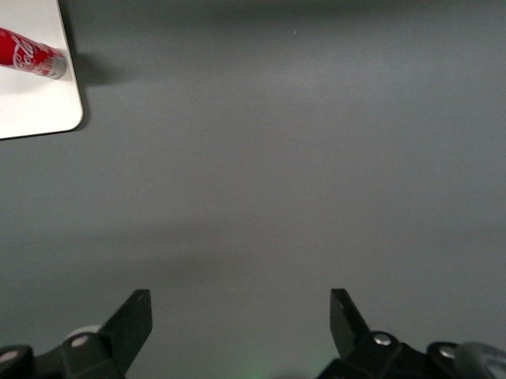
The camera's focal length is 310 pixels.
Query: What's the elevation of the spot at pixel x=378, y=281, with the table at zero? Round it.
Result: approx. 0cm
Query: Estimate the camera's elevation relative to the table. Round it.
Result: approx. 57cm
